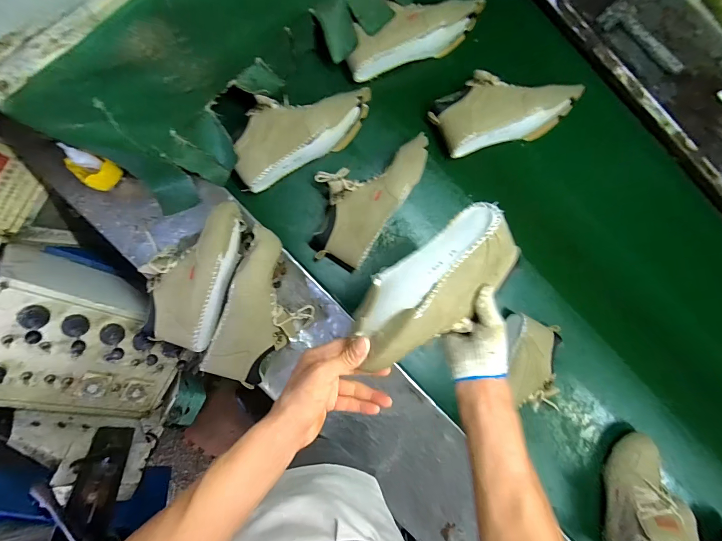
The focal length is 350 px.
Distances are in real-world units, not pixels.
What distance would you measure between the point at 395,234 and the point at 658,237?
753mm

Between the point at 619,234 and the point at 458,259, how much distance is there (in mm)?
875

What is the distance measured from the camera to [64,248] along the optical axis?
2.717 ft

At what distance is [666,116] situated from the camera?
2.459ft

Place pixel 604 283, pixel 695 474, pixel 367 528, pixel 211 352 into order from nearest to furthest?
pixel 367 528 < pixel 211 352 < pixel 695 474 < pixel 604 283

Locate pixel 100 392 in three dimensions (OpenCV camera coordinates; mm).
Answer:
(-514, 242, 697)

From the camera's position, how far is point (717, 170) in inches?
30.06

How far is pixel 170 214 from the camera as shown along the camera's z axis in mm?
679

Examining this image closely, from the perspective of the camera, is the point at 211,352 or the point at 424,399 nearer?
the point at 211,352

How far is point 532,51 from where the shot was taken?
834 mm

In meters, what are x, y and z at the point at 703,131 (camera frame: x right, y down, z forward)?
(0.757, -0.307, 0.780)

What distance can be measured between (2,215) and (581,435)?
1.311 m

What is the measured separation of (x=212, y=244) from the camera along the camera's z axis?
60.0cm

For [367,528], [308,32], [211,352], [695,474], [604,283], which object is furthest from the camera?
[604,283]

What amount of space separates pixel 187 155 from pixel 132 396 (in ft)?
1.659

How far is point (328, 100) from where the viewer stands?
64.6 cm

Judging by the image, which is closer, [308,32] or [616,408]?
[308,32]

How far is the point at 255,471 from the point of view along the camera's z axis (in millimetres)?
342

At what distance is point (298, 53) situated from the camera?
0.716 m

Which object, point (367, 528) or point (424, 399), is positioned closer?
point (367, 528)

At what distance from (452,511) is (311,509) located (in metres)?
0.451

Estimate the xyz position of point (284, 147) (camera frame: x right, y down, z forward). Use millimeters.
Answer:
(-142, -231, 659)

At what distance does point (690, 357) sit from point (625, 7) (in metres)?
0.926
